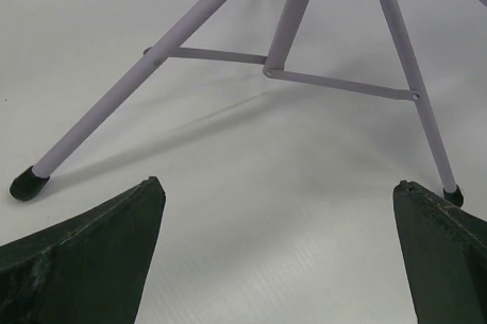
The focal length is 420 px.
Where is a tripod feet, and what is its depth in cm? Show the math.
Pixel: (29, 185)
Endpoints: (14, 198), (36, 176)
Apparent size = √((36 - 14)² + (198 - 176)²) = 31 px
Actual size ≈ 2.4 cm
Depth = focal length × actual size / apparent size = 420 × 2.4 / 31 = 32.5 cm
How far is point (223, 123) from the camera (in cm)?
43.3
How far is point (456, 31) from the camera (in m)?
0.684
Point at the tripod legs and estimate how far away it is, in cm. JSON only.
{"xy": [168, 54], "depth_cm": 31.4}
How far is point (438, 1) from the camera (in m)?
0.724
